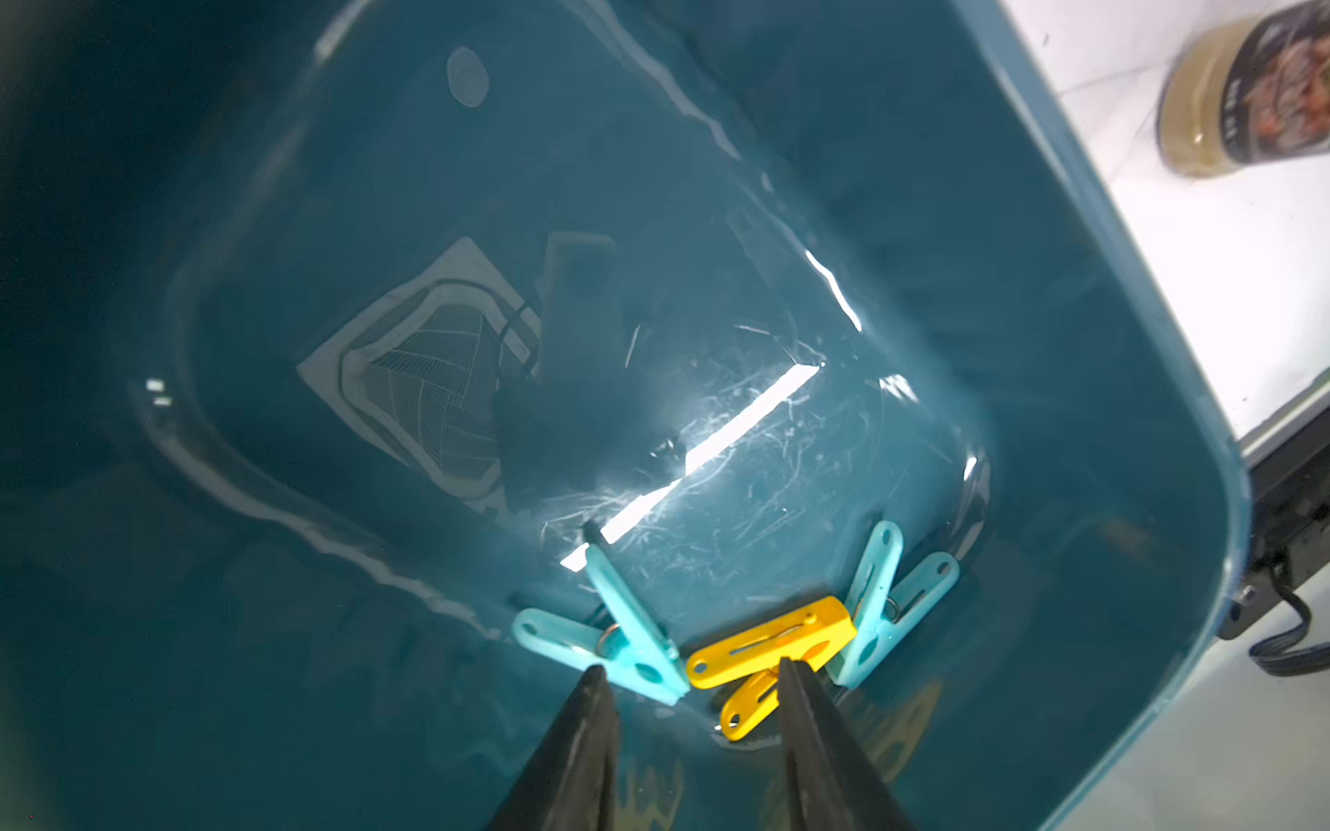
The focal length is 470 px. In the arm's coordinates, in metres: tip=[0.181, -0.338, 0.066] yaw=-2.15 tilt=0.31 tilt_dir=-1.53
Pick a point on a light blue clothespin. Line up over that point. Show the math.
Light blue clothespin: at (634, 638)
Spot straight below the gripper: (645, 546)
Offset right in the image ≈ -0.005 m
Offset up in the image ≈ -0.027 m
Image right, in the arm's axes = (cos(yaw), sin(yaw)) = (cos(-2.15), sin(-2.15)) = (-0.547, -0.837)
Image up, in the arm's axes = (-sin(yaw), cos(yaw)) = (0.837, -0.547)
Move = offset right × image right + offset up × image up = -0.005 × (-0.547, -0.837) + (-0.027) × (0.837, -0.547) = (-0.020, 0.019) m
Target = tip + move = (0.181, -0.338) + (-0.020, 0.019) = (0.161, -0.319) m
Length of the move = √((-0.020)² + 0.019²) = 0.028 m
Lined up before the move (within 0.02 m)? 0.028 ≥ 0.02, so no
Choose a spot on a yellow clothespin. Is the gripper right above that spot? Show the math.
Yellow clothespin: at (771, 640)
Spot straight below the gripper: (645, 546)
Offset right in the image ≈ 0.042 m
Offset up in the image ≈ -0.041 m
Image right, in the arm's axes = (cos(yaw), sin(yaw)) = (cos(-2.15), sin(-2.15)) = (-0.547, -0.837)
Image up, in the arm's axes = (-sin(yaw), cos(yaw)) = (0.837, -0.547)
Move = offset right × image right + offset up × image up = 0.042 × (-0.547, -0.837) + (-0.041) × (0.837, -0.547) = (-0.057, -0.013) m
Target = tip + move = (0.181, -0.338) + (-0.057, -0.013) = (0.124, -0.351) m
Length of the move = √((-0.057)² + (-0.013)²) = 0.058 m
Lined up (within 0.02 m)? 0.058 ≥ 0.02, so no
